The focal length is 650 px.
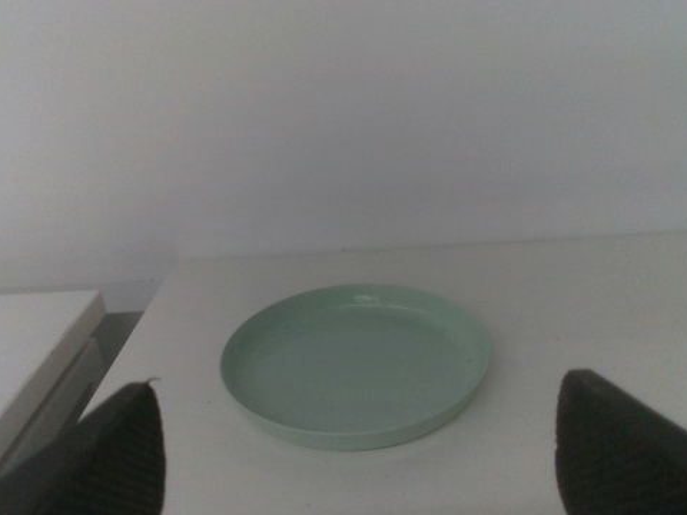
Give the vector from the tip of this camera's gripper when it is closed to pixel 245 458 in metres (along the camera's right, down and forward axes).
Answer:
(-0.062, 0.089, 0.262)

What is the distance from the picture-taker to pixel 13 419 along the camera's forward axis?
44.9 cm

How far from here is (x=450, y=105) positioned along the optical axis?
0.575 meters

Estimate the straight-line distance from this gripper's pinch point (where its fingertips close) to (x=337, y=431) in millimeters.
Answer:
283

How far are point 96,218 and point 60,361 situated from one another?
0.171m

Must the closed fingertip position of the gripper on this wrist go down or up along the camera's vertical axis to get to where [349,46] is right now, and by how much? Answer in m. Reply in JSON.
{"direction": "up", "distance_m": 0.210}

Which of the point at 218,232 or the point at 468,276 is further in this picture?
the point at 218,232

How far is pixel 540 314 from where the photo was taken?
50.1 centimetres

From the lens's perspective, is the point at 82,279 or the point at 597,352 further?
the point at 82,279

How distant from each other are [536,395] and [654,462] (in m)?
0.340

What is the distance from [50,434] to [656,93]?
0.567 meters

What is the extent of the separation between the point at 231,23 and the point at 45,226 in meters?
0.277

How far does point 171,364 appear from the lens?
481 millimetres

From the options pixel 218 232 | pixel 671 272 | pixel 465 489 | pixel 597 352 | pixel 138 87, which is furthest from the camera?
pixel 218 232

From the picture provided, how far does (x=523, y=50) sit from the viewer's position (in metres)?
0.553

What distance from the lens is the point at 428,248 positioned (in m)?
0.632

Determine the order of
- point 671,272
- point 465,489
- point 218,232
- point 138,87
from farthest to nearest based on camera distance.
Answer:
1. point 218,232
2. point 138,87
3. point 671,272
4. point 465,489

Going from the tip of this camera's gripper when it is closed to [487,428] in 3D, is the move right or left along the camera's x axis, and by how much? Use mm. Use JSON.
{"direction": "right", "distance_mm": 81}

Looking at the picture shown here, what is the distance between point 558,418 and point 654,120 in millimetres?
536

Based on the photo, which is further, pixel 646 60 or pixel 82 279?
pixel 82 279

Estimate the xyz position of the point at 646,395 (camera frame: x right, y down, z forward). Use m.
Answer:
(0.187, 0.085, 0.400)

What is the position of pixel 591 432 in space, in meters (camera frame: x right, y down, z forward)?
(0.039, 0.028, 0.103)

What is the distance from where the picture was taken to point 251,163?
607 millimetres

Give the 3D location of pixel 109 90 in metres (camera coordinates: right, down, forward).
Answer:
(-0.209, -0.149, 0.582)

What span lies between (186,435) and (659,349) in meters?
0.320

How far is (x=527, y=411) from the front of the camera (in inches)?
15.65

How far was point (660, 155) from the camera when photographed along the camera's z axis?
588mm
